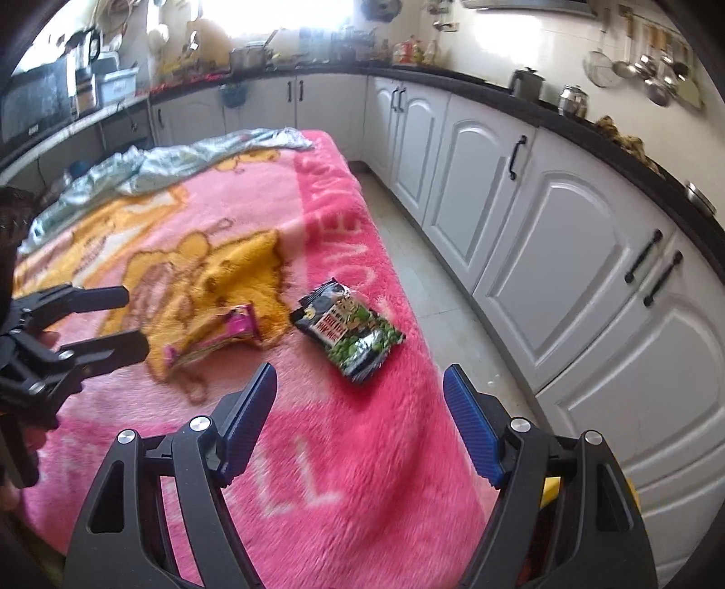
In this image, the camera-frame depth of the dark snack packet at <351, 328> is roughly 0.198 metres.
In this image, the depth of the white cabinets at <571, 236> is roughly 0.470 metres.
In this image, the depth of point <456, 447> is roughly 0.152 metres.
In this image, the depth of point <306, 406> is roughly 0.169 metres.
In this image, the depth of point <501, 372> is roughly 0.808 metres.
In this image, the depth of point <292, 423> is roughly 0.160 metres.
